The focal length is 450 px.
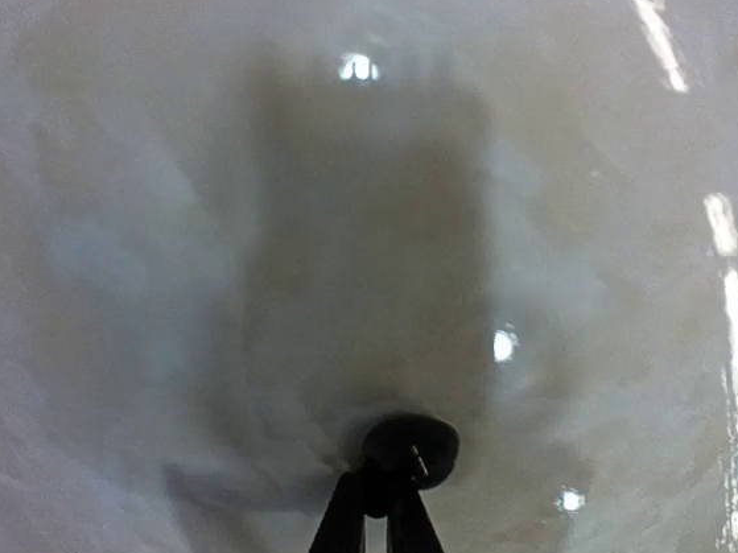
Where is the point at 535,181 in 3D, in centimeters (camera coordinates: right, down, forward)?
(2.9, -1.6, 7.3)

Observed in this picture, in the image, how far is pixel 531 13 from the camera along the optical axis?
0.206ft

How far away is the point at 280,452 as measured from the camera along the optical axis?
0.302ft

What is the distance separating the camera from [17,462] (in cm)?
9.9

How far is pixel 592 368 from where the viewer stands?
8.5 cm

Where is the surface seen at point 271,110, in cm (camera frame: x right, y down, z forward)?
(-1.6, -2.7, 6.9)

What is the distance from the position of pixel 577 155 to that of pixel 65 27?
3.86 inches

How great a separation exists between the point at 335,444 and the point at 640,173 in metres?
0.082

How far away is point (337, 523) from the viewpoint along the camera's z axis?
0.073 metres

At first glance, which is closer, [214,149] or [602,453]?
[214,149]

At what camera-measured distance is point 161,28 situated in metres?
0.064

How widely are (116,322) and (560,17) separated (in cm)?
10.2

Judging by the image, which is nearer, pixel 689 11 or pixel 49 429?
pixel 689 11

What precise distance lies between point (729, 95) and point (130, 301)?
128mm

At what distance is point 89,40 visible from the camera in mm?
64

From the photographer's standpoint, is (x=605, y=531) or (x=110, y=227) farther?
(x=605, y=531)

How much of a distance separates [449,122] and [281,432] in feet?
0.227

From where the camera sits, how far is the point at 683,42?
0.206ft

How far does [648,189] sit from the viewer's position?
72 millimetres

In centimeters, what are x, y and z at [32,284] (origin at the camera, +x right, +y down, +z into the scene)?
(-7.4, 0.2, 8.0)

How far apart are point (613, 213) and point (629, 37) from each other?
0.033 meters
